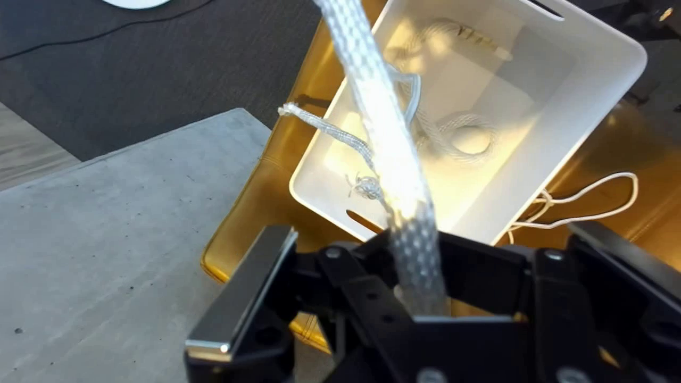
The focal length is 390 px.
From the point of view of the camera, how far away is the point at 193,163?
101.1 cm

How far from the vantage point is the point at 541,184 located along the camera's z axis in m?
0.498

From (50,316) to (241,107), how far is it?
1189 millimetres

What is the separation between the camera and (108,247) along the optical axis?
2.103 ft

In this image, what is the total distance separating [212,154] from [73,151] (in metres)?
1.038

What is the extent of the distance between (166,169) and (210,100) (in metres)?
0.758

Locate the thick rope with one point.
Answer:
(380,101)

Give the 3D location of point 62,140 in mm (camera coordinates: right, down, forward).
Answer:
(-1226, -226, 1726)

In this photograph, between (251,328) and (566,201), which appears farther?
(566,201)

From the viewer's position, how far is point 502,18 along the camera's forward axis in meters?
0.561

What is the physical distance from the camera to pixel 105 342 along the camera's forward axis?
52.1 cm

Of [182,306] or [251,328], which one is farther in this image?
[182,306]

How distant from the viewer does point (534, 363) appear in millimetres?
79

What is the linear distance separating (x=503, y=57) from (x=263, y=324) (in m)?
0.627

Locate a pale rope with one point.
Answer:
(437,139)

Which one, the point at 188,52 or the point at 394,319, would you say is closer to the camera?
the point at 394,319

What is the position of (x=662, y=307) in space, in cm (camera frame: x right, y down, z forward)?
(8.1, 2.9, 9.8)

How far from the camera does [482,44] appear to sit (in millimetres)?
602

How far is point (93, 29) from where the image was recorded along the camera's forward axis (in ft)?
5.130
